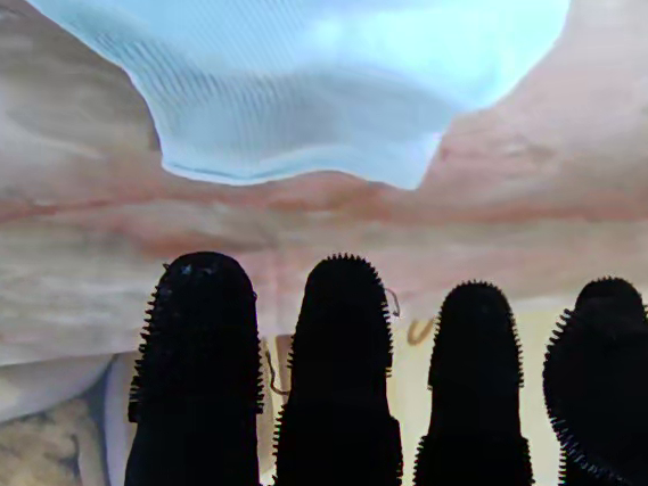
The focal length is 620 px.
**depth from camera for point <551, 209>
Answer in a sentence.**
The camera sees point <551, 209> at a depth of 212 mm.

**depth from camera for point <84, 266>
Answer in a sentence.**
The camera sees point <84, 266> at a depth of 242 mm.

**depth from camera for point <462, 123>
Answer in a sentence.**
The camera sees point <462, 123> at a depth of 155 mm.

**depth from camera for point <325, 76>
Answer in a sentence.**
The camera sees point <325, 76> at a depth of 128 mm.

**depth from camera for point <472, 315>
Answer in a sentence.**
The camera sees point <472, 315> at a depth of 108 mm.

**depth from camera for point <289, 92>
Answer in a sentence.**
The camera sees point <289, 92> at a depth of 133 mm.

**What is the distance between point <462, 123> and point <84, 266>, measured point to point? Answer in a sentence.**
The Euclidean distance from point <462, 123> to point <84, 266> measures 149 mm.

**So how far away from us is point <145, 161> in this picture? Answer in a sentence.**
From the viewpoint of this photo, point <145, 161> is 170 mm away.

